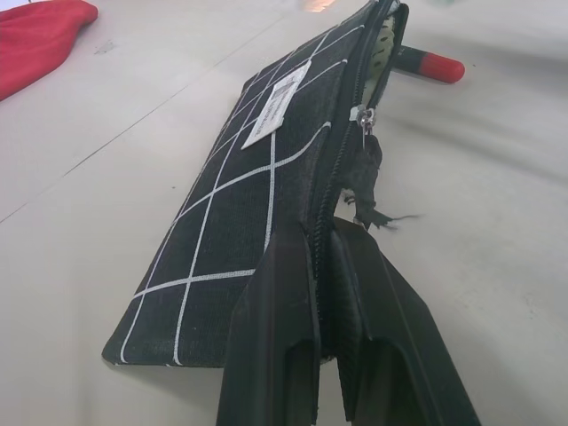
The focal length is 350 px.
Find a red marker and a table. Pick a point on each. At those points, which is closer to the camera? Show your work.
Red marker: at (429, 65), depth ≈ 27.5 cm
Table: at (106, 177), depth ≈ 23.9 cm
Comparison: 23.9 < 27.5
Closer to the camera: table
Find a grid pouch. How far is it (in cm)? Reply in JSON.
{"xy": [257, 205], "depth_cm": 12.9}
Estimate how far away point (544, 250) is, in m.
0.17
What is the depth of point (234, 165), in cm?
16.7
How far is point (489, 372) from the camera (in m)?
0.13
